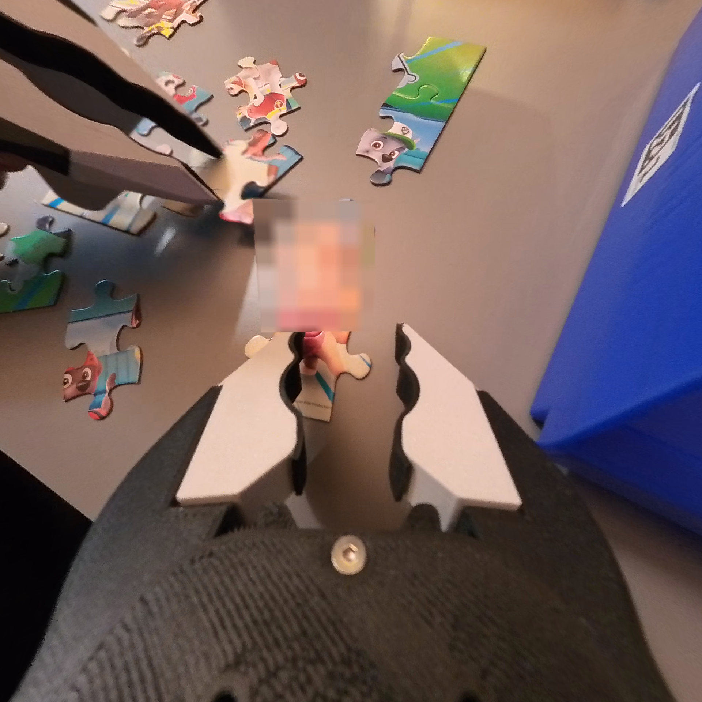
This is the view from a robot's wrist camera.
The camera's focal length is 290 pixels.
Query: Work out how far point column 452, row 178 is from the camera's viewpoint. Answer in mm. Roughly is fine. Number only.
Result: 180
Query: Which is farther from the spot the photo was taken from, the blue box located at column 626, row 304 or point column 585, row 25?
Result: point column 585, row 25
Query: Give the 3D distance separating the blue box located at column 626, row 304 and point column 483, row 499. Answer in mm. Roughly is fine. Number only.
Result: 77
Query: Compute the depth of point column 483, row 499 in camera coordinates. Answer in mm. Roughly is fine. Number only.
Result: 62
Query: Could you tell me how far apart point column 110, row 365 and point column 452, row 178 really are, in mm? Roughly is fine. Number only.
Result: 230
